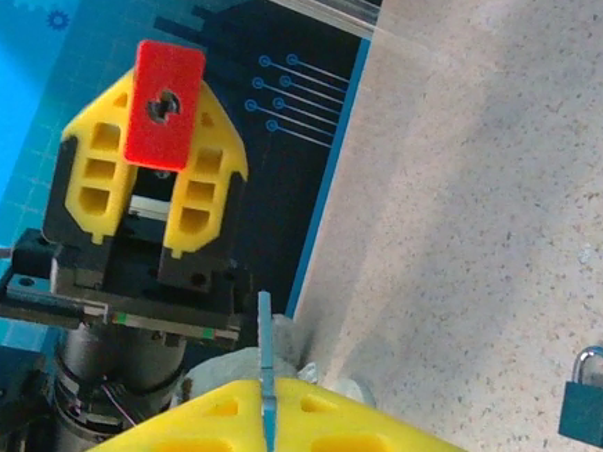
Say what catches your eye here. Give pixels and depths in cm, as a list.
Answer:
- blue padlock [592, 394]: 24.3 cm

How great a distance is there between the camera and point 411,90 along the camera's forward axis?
57.4 cm

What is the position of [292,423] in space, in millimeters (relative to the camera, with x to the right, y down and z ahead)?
(-1, 27, 75)

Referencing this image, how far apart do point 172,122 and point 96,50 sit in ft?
2.16

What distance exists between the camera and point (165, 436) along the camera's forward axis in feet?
0.23

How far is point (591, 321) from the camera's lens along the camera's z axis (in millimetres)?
268

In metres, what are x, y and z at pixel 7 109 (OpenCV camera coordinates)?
(-0.396, -0.156, 0.695)

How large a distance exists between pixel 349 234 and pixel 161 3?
1.483 ft

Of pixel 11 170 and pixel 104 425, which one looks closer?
pixel 104 425

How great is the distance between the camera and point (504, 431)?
0.978ft

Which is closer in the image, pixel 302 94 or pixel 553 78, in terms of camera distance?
pixel 553 78

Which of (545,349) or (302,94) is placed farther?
(302,94)

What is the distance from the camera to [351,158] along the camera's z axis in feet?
2.25

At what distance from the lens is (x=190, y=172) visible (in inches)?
7.65

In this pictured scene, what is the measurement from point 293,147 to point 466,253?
1.533 ft

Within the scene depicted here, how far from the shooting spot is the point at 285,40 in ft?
2.69

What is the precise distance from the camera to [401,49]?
643 mm

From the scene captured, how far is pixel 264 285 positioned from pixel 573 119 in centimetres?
52.3
